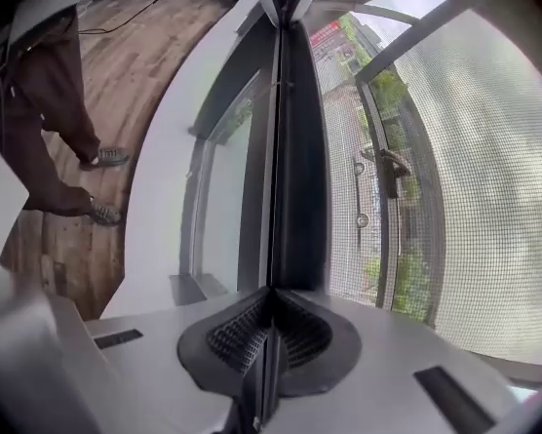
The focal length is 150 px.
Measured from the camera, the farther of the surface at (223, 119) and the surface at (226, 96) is the surface at (223, 119).
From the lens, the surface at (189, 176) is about 79.7 cm away.
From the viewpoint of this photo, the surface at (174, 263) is 71.9 cm away.
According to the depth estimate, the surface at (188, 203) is 79.3 cm from the camera.
